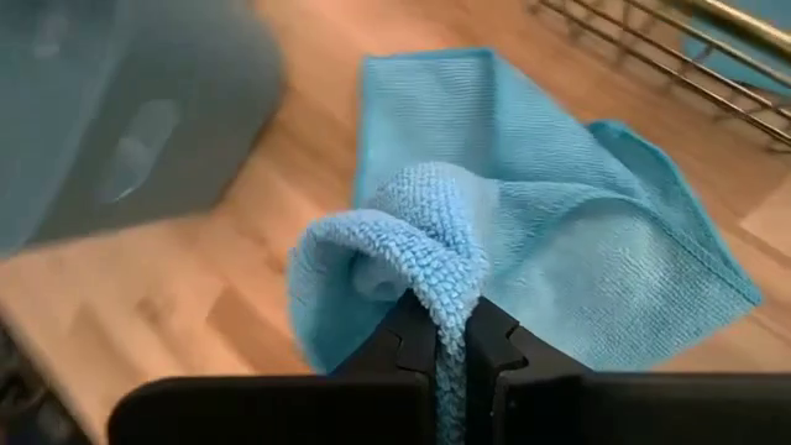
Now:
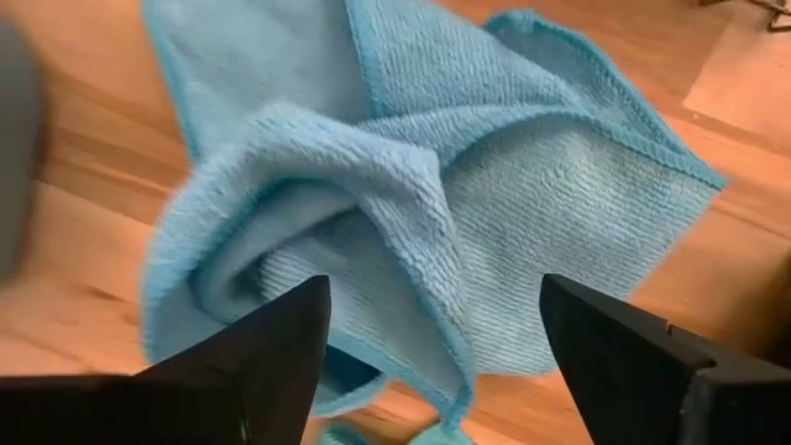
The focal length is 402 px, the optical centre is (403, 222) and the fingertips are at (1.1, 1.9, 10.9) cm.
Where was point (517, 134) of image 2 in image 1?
[598, 209]
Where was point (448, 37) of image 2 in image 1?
[559, 128]
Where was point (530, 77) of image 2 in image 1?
[613, 170]
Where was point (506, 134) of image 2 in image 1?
[590, 207]
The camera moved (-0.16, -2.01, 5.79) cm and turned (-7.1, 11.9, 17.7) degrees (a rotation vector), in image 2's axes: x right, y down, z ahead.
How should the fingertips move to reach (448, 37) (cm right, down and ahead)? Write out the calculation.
Match in image 1: (559, 128)
Lens distortion: small
Corrected for the turn = (559, 128) rotated by (7.1, -11.9, -17.7) degrees = (432, 50)
Shift in x = 432 − 448 = -16 px
Pixels from centre = 432 − 403 = 29 px
Depth = (focal length × move right − pixels from centre × move ahead) / shift = (402 × (-0.16) − 29 × 5.79) / (-16) = (-64.32 − 167.91) / (-16) = -232.23 / (-16) = 14.5 cm
Right of the camera = (x − centre x) × depth / focal length = (448 − 403) × 14.5 / 402 = 1.6 cm
Down from the camera = (y − centre y) × depth / focal length = (37 − 222) × 14.5 / 402 = -6.7 cm
Offset = (right, down, depth) − fingertips = (1.6, -6.7, 14.5) − (1.1, 1.9, 10.9) = (0.5, -8.6, 3.6) cm
If I closed now, would that point be between the fingertips? no
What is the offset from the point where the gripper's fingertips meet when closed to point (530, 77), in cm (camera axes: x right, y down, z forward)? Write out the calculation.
Match in image 1: (613, 170)
Lens distortion: small
Corrected for the turn = (613, 170) rotated by (7.1, -11.9, -17.7) degrees = (491, 78)
Shift in x = 491 − 530 = -39 px
Pixels from centre = 491 − 403 = 88 px
Depth = (focal length × move right − pixels from centre × move ahead) / shift = (402 × (-0.16) − 88 × 5.79) / (-39) = (-64.32 − 509.52) / (-39) = -573.84 / (-39) = 14.7 cm
Right of the camera = (x − centre x) × depth / focal length = (530 − 403) × 14.7 / 402 = 4.6 cm
Down from the camera = (y − centre y) × depth / focal length = (77 − 222) × 14.7 / 402 = -5.3 cm
Offset = (right, down, depth) − fingertips = (4.6, -5.3, 14.7) − (1.1, 1.9, 10.9) = (3.5, -7.2, 3.8) cm
If I closed now, would that point be between the fingertips? no
